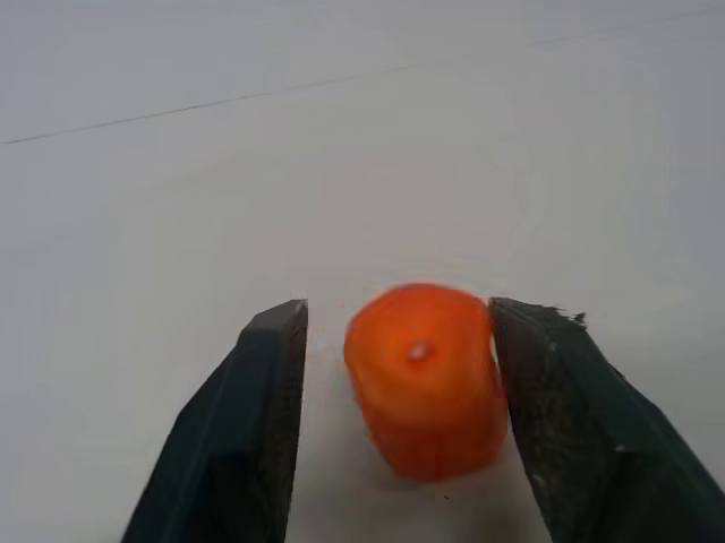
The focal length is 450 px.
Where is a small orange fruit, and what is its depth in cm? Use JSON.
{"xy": [424, 372], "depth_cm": 8.4}
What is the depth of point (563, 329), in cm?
7.4
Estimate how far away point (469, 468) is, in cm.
9.3
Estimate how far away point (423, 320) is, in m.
0.094
